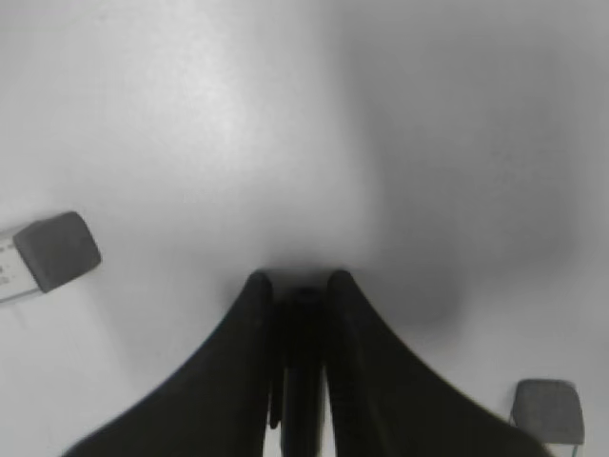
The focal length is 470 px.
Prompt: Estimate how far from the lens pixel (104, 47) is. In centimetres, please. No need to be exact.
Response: about 10 cm

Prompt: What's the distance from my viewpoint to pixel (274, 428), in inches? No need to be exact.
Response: about 5 in

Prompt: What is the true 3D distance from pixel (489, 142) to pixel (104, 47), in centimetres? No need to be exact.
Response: about 9 cm

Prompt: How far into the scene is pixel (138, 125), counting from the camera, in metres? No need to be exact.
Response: about 0.10 m

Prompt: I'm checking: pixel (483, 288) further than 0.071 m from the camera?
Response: yep

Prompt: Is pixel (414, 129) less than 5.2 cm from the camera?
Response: nope

